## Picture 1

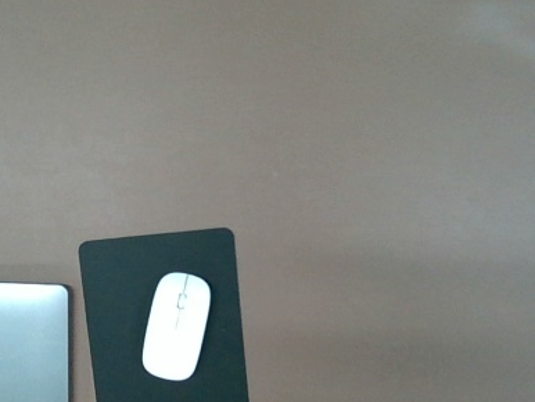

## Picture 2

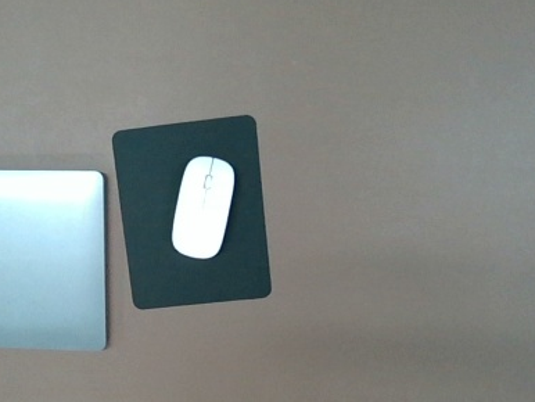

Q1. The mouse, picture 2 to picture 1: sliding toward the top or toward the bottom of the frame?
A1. toward the bottom

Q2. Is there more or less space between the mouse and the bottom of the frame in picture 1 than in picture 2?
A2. less

